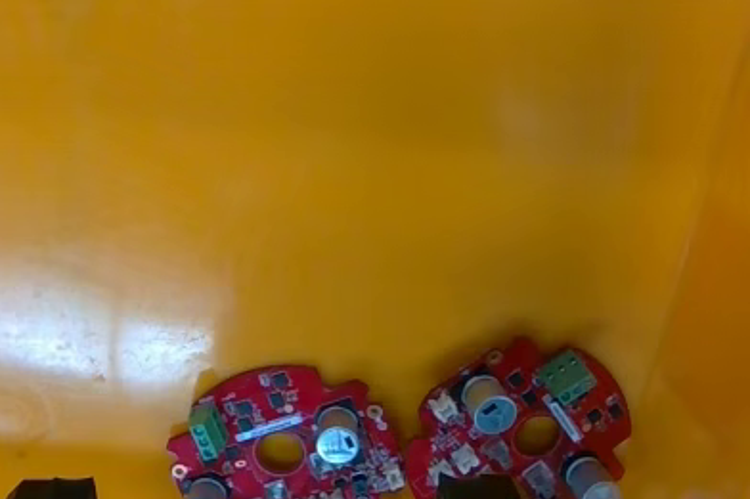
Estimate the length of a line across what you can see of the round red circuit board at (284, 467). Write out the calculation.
Real size ≈ 7.4 cm
Endpoints: (226, 497), (385, 418)
Size in pixels = √((385 - 226)² + (497 - 418)²) = 178 px
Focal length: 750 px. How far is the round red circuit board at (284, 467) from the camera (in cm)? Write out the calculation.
Depth = focal length × real size / size in pixels = 750 × 7.4 / 178 = 31.2 cm
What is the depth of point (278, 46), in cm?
24.9
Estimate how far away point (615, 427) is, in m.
0.297
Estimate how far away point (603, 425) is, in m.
0.296
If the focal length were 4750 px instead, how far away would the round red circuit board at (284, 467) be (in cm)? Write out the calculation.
Depth = focal length × real size / size in pixels = 4750 × 7.4 / 178 = 197.5 cm
